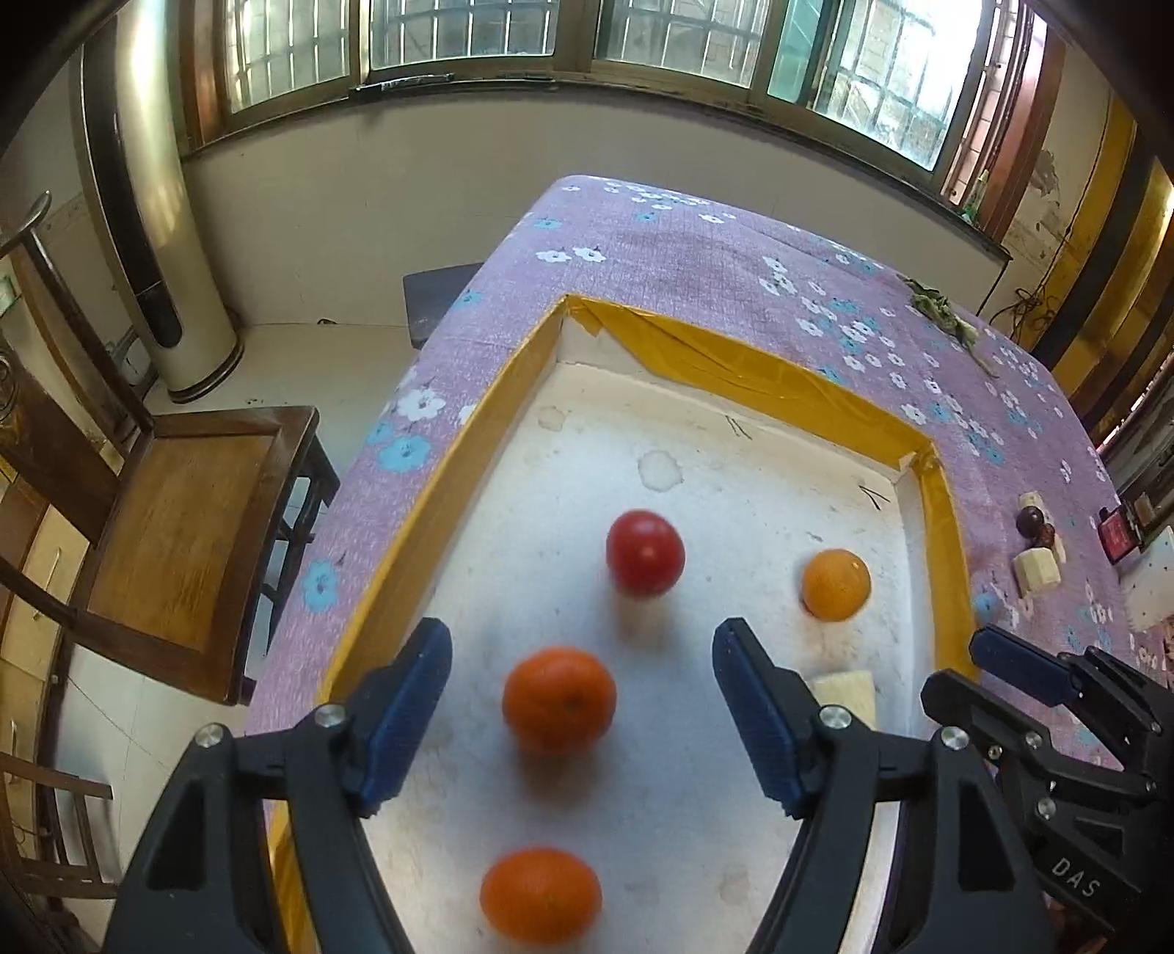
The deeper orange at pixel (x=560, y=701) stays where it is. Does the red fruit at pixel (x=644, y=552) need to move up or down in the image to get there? Down
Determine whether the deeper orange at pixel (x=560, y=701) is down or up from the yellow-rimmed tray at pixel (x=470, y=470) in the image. Down
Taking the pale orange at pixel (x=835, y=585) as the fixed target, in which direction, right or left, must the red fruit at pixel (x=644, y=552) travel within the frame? Right
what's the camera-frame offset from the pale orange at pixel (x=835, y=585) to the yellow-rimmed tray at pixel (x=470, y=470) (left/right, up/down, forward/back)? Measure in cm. Left 14.4 cm, up 4.6 cm, forward 0.6 cm
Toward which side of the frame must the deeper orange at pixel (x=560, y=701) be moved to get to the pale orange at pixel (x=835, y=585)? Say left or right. Right
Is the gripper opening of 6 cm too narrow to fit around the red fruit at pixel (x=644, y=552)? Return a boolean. False
